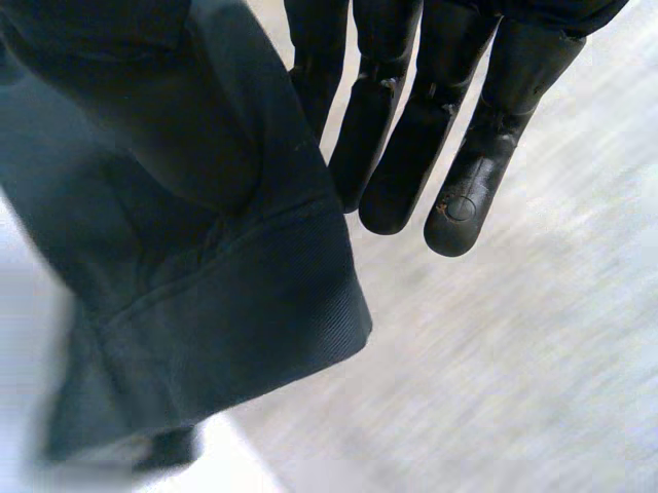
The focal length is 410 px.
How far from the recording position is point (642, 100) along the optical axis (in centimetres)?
57.0

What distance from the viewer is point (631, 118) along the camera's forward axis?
570 mm

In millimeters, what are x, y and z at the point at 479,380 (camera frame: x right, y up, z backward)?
(222, -198, -580)

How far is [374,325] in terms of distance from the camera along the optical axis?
618 millimetres

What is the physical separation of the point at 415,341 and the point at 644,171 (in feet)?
1.313

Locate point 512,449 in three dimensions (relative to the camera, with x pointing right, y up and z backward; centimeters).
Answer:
(26.2, -28.9, -56.2)

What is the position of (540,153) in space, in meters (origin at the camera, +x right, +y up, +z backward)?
(0.316, 0.132, -0.591)

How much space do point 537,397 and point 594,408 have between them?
0.073m

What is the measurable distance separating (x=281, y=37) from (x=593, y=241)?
1.933 ft

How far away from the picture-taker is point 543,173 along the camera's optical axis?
23.14 inches

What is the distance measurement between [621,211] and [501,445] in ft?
1.214

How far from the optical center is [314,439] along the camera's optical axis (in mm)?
621

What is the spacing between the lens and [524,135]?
59.8cm

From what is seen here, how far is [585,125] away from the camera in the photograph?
582mm

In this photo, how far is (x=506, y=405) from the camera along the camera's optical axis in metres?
0.569

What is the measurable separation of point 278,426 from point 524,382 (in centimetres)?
37.3

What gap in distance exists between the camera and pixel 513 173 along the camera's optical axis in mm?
597

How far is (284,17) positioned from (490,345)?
2.073ft
